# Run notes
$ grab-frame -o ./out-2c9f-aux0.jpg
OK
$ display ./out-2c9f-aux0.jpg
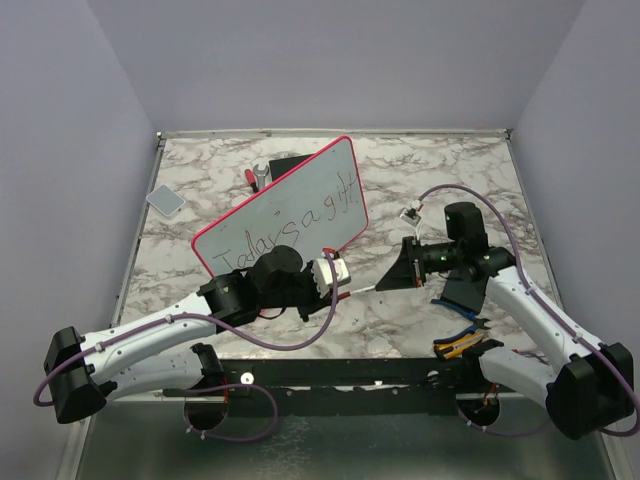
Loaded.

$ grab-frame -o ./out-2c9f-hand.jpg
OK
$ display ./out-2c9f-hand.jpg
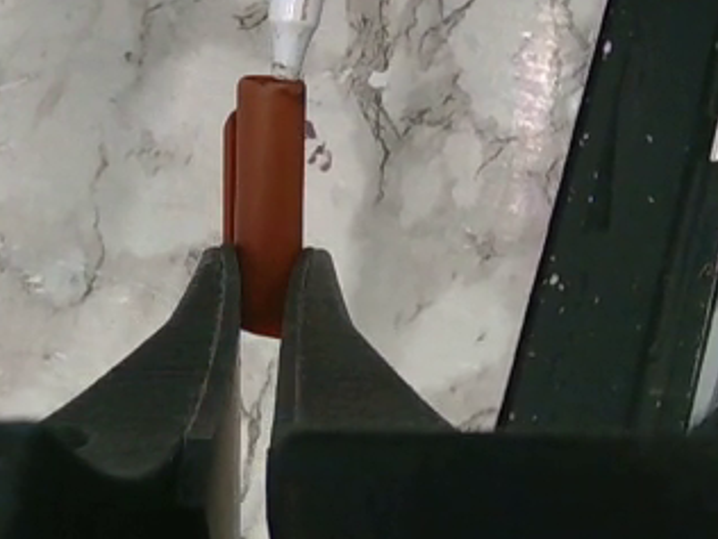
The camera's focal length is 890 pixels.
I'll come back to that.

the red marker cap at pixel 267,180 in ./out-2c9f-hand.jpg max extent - 4cm
